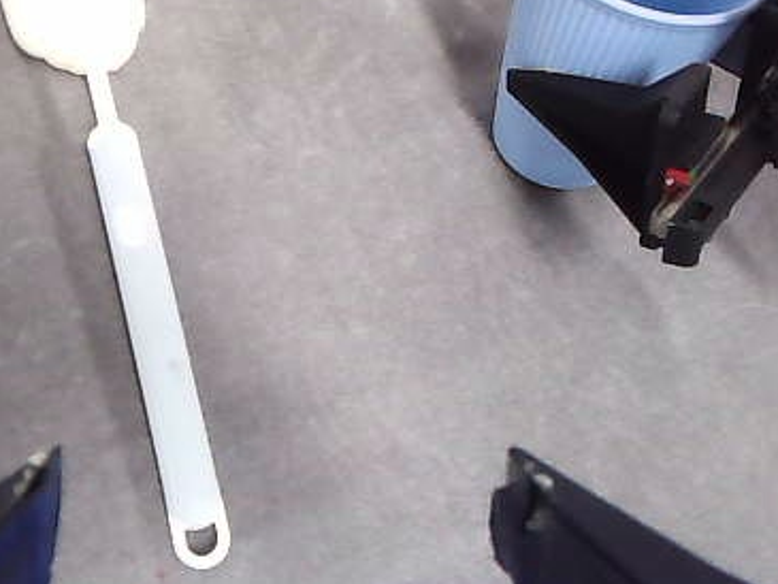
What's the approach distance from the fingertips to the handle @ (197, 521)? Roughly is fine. Approximately 16 cm.
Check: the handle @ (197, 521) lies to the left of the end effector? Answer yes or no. yes
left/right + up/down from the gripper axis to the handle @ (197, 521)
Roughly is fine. Left: 3 cm, then down: 11 cm.
